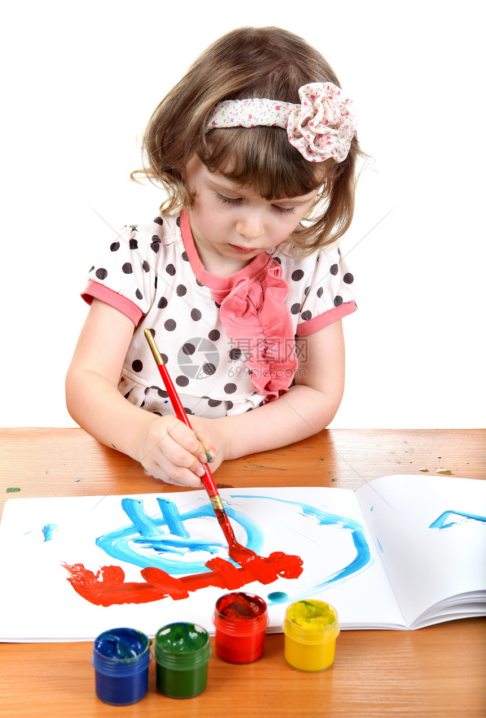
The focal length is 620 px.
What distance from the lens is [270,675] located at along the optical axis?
499mm

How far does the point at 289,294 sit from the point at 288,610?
24.1 inches

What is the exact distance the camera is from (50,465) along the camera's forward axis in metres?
0.84

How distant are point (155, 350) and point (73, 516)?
0.21 meters

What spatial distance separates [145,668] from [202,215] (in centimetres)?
60

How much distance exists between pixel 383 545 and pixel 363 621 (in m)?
0.13

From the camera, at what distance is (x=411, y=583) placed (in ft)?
1.95

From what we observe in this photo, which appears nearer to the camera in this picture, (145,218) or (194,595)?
(194,595)

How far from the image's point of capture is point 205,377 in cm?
105

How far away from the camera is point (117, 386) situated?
1.02 metres

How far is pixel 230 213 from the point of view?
0.84 meters

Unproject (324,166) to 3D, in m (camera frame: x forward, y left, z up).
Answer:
(0.85, -0.11, 0.26)

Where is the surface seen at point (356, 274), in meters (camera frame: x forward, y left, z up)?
(1.10, -0.20, 0.15)

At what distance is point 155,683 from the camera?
48 centimetres

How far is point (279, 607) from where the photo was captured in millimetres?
569

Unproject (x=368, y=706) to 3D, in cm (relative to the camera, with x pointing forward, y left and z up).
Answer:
(47, -10, -26)

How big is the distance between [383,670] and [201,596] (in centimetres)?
17

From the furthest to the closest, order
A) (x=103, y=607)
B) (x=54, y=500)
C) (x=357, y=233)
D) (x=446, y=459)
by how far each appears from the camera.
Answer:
(x=357, y=233)
(x=446, y=459)
(x=54, y=500)
(x=103, y=607)

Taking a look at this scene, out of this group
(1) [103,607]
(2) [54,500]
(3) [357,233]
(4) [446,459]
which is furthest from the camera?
(3) [357,233]

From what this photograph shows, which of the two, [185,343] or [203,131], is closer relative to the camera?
[203,131]

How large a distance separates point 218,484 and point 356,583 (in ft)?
0.83

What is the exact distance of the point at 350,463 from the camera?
88 cm

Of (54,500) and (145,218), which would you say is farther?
(145,218)
